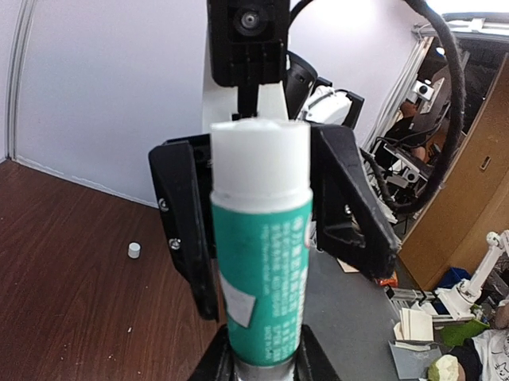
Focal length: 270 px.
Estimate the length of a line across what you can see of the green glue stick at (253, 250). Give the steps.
True span: about 2.0 cm
Edges: (217, 250), (308, 250)
Span in the image = 308 - 217 = 91 px
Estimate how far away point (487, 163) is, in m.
1.966
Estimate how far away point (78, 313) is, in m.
0.341
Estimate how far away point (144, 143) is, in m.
0.644
